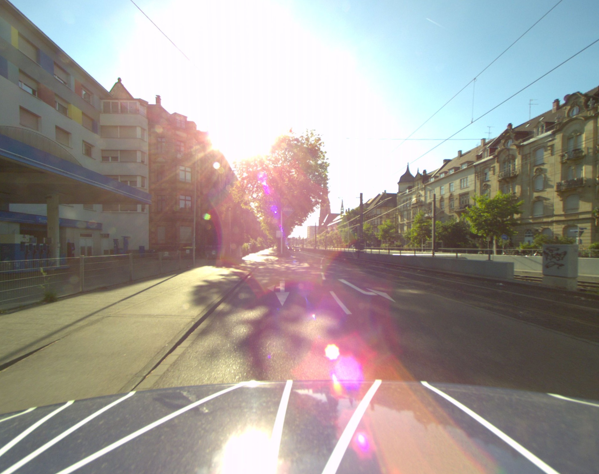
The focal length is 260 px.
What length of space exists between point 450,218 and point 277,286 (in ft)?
183

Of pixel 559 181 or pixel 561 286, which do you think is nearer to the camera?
pixel 561 286

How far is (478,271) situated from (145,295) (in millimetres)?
13099

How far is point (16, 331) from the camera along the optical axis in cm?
443

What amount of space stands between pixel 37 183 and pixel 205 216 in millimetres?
20527

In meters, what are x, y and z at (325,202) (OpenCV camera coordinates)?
(4.13, -5.53, 43.87)

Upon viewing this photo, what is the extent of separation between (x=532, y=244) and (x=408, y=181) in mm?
47859

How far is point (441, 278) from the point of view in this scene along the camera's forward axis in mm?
12592

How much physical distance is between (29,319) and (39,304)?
1245 millimetres

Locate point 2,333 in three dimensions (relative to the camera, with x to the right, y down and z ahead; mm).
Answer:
(-5207, 1684, 4300)

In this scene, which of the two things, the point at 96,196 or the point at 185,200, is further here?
the point at 185,200

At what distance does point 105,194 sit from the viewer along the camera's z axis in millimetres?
14052

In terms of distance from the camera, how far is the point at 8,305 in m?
6.41

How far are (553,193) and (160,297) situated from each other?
4683cm

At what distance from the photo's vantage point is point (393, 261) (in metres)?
20.0

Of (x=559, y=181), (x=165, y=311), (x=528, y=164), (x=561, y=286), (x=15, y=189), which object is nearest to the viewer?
(x=165, y=311)

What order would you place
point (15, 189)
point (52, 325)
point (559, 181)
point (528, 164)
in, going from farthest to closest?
point (528, 164) > point (559, 181) > point (15, 189) > point (52, 325)

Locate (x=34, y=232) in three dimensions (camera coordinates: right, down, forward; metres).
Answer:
(-25.17, -0.38, 23.84)

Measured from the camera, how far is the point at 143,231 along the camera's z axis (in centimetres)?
2947

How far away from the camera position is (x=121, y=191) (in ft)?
47.5

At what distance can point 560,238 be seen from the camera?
29.5 m

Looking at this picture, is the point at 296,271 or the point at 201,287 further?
the point at 296,271

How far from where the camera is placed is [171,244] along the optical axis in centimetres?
3058
